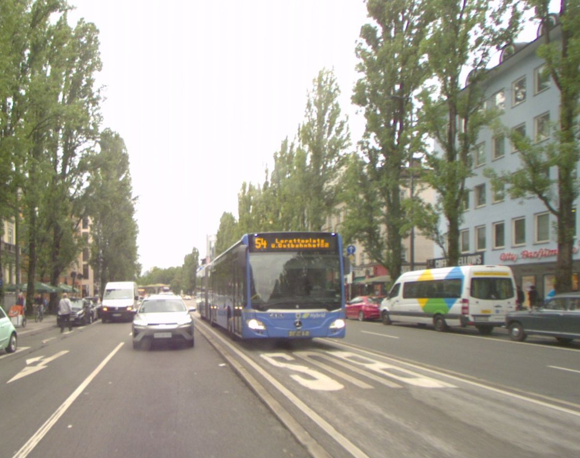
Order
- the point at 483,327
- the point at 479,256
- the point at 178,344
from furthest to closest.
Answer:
1. the point at 479,256
2. the point at 483,327
3. the point at 178,344

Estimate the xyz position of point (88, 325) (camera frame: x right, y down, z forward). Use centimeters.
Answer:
(-1125, 526, 2272)

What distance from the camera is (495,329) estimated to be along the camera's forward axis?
62.1 ft

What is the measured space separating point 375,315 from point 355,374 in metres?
18.0

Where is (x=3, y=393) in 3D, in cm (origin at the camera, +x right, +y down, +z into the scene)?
(-500, 283, 653)

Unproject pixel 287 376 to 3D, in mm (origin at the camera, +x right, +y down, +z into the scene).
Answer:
(-69, 2681, 8113)

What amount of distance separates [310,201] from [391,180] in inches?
614

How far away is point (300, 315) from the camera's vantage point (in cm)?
1123

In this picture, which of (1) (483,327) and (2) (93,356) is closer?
(2) (93,356)

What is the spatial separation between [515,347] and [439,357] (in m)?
4.41

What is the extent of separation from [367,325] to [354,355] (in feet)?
41.9

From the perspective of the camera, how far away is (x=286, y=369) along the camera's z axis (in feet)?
29.3

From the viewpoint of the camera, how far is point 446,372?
32.8 feet

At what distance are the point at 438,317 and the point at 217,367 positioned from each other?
500 inches

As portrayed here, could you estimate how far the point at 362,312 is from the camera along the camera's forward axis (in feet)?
87.6

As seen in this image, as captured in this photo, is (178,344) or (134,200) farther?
(134,200)

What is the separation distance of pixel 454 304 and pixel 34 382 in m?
15.7

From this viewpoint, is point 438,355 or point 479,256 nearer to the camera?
point 438,355

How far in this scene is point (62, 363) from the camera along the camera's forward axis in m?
9.73

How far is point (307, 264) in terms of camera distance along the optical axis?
11.7 metres

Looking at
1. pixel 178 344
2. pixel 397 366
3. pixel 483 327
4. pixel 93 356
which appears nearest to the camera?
pixel 397 366

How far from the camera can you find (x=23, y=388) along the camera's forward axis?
693cm

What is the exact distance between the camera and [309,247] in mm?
11861
